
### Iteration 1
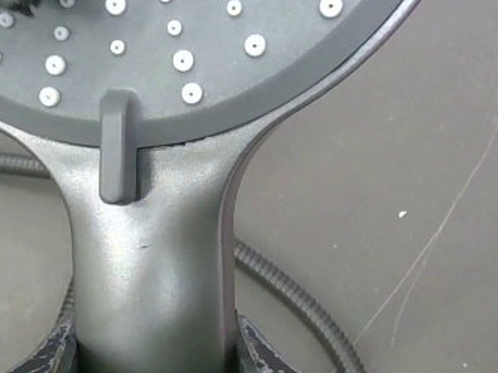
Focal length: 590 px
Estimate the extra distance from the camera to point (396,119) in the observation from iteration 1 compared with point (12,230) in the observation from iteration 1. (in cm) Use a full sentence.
Along the optical axis, point (396,119) in the observation from iteration 1 lies beyond point (12,230) in the observation from iteration 1 by 8.0 centimeters.
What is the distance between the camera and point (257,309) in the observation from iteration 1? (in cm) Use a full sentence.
The photo places point (257,309) in the observation from iteration 1 at a depth of 34.4 centimeters.

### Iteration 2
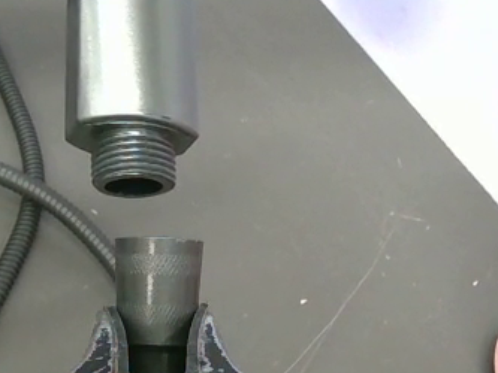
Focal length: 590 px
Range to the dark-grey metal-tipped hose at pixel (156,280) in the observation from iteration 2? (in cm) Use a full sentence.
In camera coordinates, the dark-grey metal-tipped hose at pixel (156,280) in the observation from iteration 2 has a depth of 13.0 centimeters.

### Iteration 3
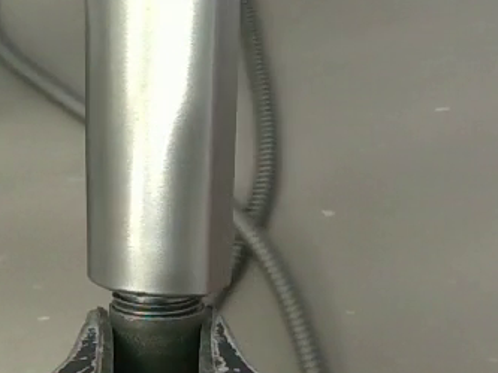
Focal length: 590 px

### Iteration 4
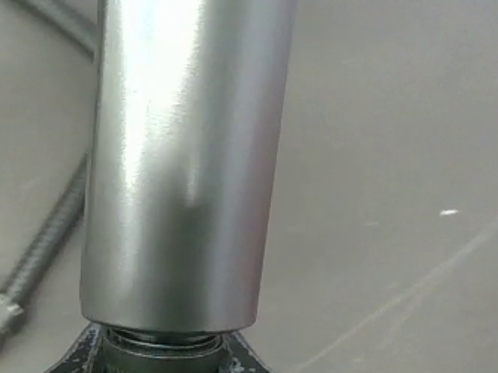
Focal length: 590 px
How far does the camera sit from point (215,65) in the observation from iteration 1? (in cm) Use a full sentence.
The camera sees point (215,65) in the observation from iteration 1 at a depth of 10.5 centimeters.
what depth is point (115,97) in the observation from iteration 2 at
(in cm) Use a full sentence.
The camera's distance to point (115,97) in the observation from iteration 2 comes out to 13.5 centimeters.
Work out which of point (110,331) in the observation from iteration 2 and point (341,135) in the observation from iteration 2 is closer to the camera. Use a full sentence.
Between point (110,331) in the observation from iteration 2 and point (341,135) in the observation from iteration 2, the lens is nearest to point (110,331) in the observation from iteration 2.
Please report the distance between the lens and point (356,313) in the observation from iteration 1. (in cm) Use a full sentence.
Point (356,313) in the observation from iteration 1 sits 34.9 centimeters from the camera.
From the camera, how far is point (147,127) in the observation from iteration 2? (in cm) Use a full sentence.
Measured from the camera, point (147,127) in the observation from iteration 2 is 13.8 centimeters away.
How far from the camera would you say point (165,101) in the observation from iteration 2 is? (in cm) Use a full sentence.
Point (165,101) in the observation from iteration 2 sits 13.8 centimeters from the camera.
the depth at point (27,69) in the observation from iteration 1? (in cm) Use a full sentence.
Relative to the camera, point (27,69) in the observation from iteration 1 sits at a depth of 10.6 centimeters.
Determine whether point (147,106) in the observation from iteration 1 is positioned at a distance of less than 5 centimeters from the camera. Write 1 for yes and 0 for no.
0
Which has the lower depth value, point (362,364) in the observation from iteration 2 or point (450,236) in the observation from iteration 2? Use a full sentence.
Looking at point (362,364) in the observation from iteration 2 and point (450,236) in the observation from iteration 2, what sits nearer the lens is point (362,364) in the observation from iteration 2.
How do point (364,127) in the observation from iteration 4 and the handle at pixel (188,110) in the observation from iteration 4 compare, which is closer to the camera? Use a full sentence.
Measured from the camera, the closer of point (364,127) in the observation from iteration 4 and the handle at pixel (188,110) in the observation from iteration 4 is the handle at pixel (188,110) in the observation from iteration 4.
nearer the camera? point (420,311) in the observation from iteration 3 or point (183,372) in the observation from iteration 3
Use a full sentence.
Of point (420,311) in the observation from iteration 3 and point (183,372) in the observation from iteration 3, the shallower in depth is point (183,372) in the observation from iteration 3.
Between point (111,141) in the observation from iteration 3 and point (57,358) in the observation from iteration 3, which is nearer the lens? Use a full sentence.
The nearer to the camera, of point (57,358) in the observation from iteration 3 and point (111,141) in the observation from iteration 3, is point (111,141) in the observation from iteration 3.
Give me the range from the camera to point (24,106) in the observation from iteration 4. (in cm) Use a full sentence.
The estimated depth of point (24,106) in the observation from iteration 4 from the camera is 29.1 centimeters.
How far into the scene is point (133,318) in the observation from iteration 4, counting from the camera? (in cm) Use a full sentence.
Judging by eye, point (133,318) in the observation from iteration 4 is 10.5 centimeters from the camera.
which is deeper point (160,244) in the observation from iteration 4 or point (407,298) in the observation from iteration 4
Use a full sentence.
Of point (160,244) in the observation from iteration 4 and point (407,298) in the observation from iteration 4, the one farther from the camera is point (407,298) in the observation from iteration 4.
